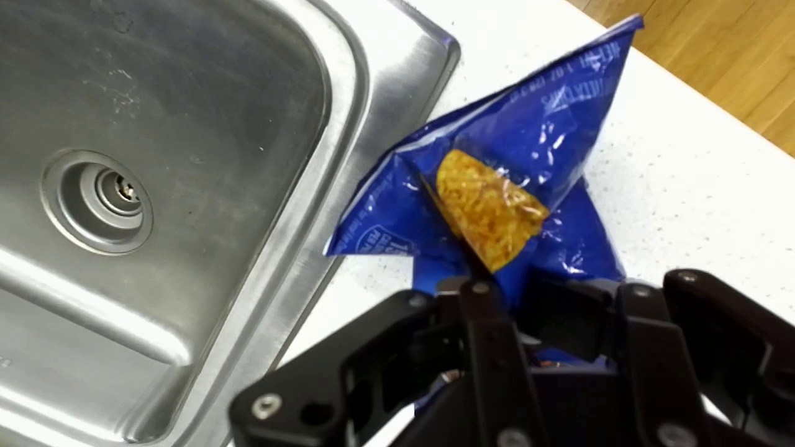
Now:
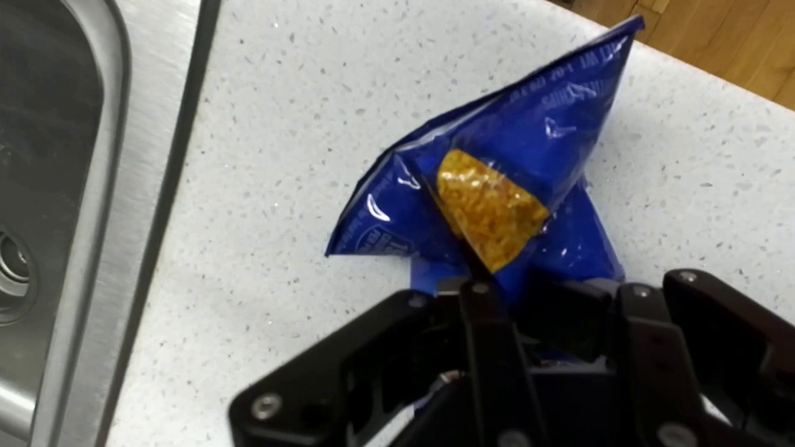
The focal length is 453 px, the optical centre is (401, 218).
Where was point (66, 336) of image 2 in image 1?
[254, 297]
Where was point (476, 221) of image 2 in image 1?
moved
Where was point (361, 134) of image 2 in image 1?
hidden
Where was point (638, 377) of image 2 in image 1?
on the gripper
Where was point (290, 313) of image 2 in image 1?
hidden
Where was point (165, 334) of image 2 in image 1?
[341, 304]
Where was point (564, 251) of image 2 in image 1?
moved
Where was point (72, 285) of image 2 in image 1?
[267, 261]
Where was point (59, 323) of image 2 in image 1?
[249, 288]
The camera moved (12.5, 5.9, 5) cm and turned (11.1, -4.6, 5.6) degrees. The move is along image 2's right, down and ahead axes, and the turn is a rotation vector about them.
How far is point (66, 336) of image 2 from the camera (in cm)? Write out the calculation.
Same point in image 1: (254, 297)
Lens distortion: small
Without the rotation = (254, 297) rotated by (-11.1, 4.6, -5.6) degrees = (299, 402)
Parallax in x = 299 - 66 = 233 px
Pixels from centre = 299 - 401 = -102 px
Depth = (focal length * move right - pixels from centre * move ahead) / parallax = (453 * 12.5 - (-102) * 5) / 233 = (5662.5 - (-510)) / 233 = 6172.5 / 233 = 26.5 cm
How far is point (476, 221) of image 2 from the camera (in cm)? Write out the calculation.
Same point in image 1: it moved, so can't triangulate
Depth by eye ~ 13.4 cm
